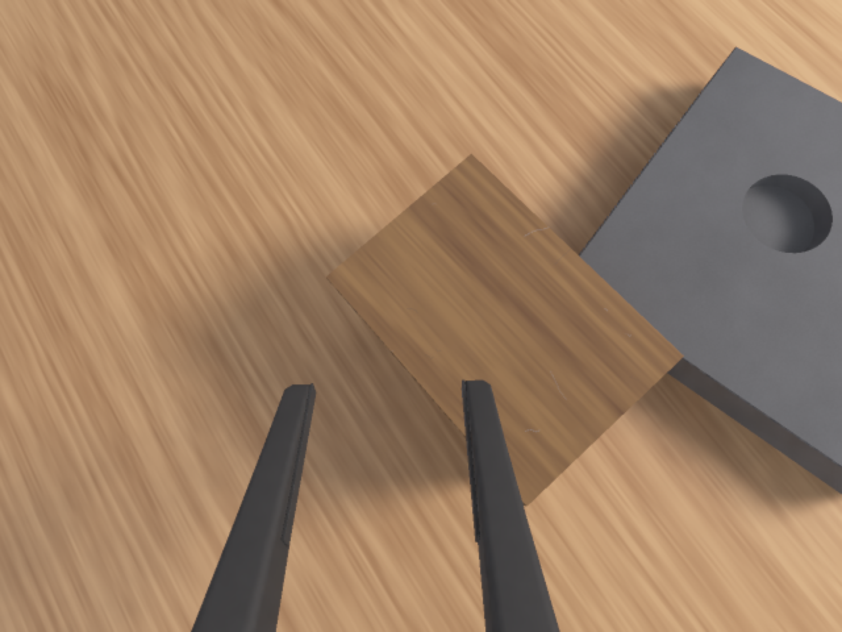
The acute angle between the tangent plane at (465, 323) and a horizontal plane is 0 deg.
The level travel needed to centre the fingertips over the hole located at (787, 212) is 17.1 centimetres.
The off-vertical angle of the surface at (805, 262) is 90 deg.
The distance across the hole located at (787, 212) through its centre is 3.5 centimetres.
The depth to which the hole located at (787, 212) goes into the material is 0.9 centimetres.
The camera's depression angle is 77 deg.
